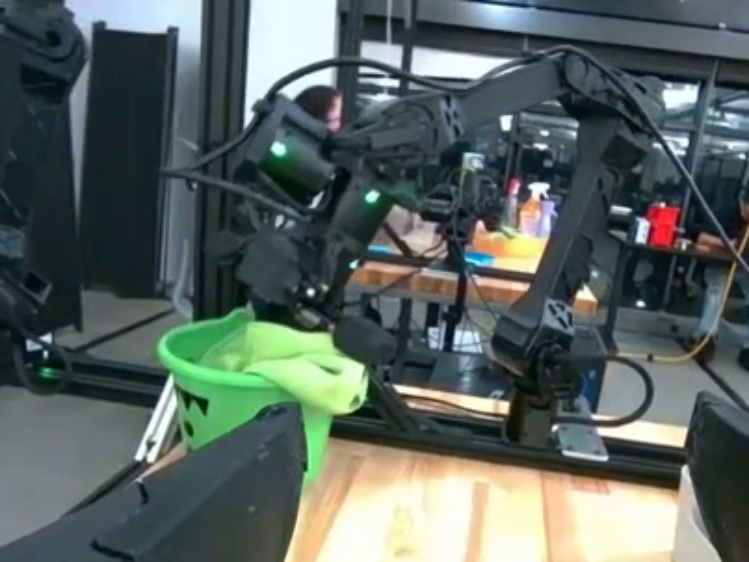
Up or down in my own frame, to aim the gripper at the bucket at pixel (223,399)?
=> Down.
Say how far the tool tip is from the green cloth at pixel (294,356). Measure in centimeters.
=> About 42.7 centimeters.
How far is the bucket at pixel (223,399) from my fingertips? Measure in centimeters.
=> About 40.5 centimeters.
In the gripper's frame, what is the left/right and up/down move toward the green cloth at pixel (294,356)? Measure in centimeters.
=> Left 14.4 centimeters and down 14.5 centimeters.
